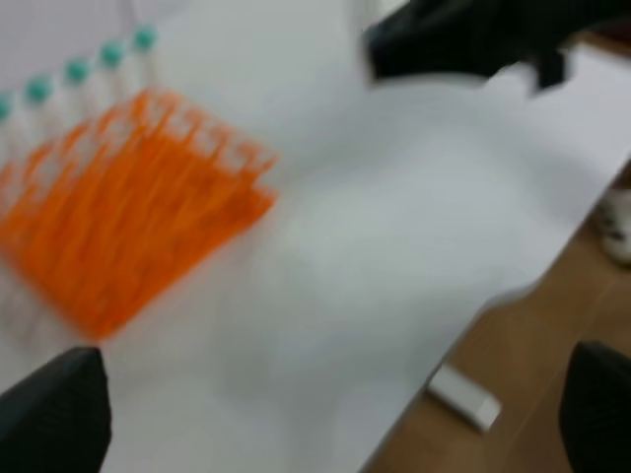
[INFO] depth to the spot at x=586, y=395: 0.109 m
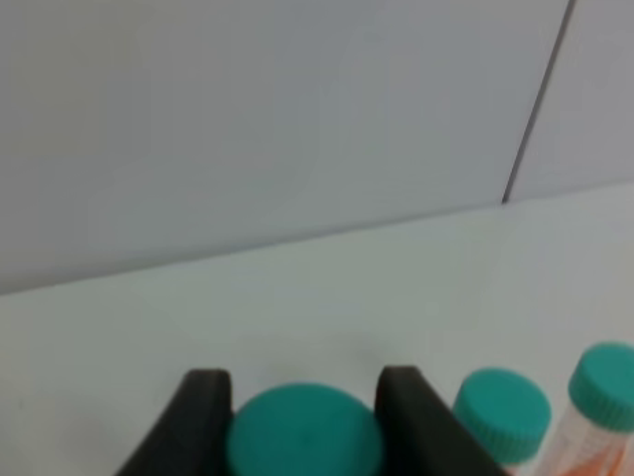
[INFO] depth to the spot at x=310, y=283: 0.403 m
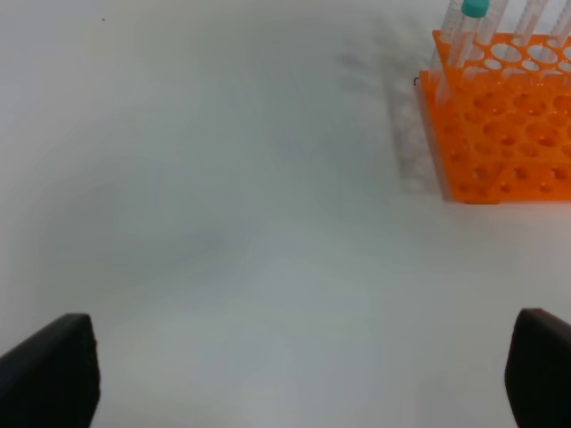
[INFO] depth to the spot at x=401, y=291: 0.425 m
